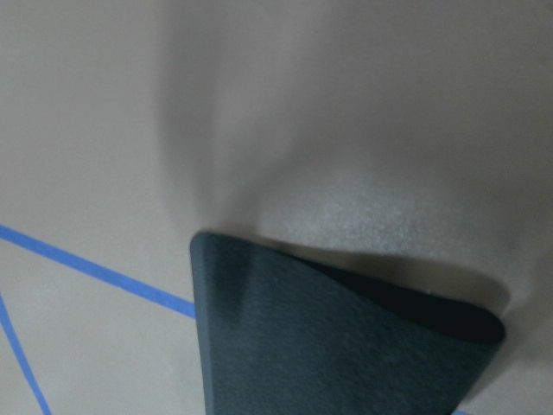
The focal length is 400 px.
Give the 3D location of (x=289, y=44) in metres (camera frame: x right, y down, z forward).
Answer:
(0.003, -0.039, 0.096)

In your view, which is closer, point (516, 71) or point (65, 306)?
point (516, 71)

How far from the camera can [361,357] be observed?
13.3cm

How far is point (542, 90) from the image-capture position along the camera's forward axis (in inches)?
3.28

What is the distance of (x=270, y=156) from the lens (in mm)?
115

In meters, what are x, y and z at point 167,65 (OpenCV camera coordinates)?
(-0.030, -0.039, 0.110)

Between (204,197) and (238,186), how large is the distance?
15 mm

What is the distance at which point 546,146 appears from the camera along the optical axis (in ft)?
0.29

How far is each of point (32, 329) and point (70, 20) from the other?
0.20m

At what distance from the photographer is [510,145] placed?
91 millimetres

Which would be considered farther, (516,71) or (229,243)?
(229,243)

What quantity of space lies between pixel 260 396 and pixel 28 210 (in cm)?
12.7

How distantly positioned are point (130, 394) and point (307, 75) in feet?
0.73

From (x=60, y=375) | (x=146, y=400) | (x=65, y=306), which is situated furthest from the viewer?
(x=60, y=375)

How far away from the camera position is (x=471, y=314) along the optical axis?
4.69 inches

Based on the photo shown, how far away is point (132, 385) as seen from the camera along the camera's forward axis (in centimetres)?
23.1

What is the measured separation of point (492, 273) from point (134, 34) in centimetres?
11.9

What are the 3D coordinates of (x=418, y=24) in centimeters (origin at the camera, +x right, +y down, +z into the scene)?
(3.0, -3.9, 8.5)

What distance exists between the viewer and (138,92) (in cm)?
11.8

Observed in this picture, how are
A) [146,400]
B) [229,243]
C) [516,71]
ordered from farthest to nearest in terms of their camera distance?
[146,400] → [229,243] → [516,71]

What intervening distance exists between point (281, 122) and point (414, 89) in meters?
0.04

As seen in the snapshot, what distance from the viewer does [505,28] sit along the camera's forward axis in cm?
8.0

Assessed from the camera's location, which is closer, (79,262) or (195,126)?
(195,126)
